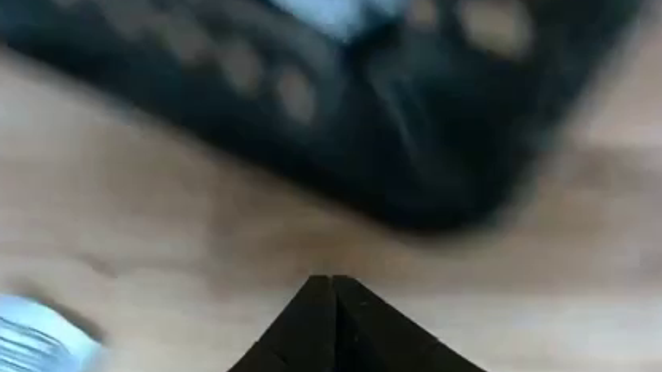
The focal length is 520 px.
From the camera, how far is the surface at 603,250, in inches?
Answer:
4.4in.
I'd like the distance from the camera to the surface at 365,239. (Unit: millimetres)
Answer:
109mm.
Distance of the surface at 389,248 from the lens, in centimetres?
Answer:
11.0cm.
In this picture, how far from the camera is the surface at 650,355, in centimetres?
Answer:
12.0cm.
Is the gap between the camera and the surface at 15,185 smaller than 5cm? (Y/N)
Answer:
N.
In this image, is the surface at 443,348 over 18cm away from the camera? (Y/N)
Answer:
N.
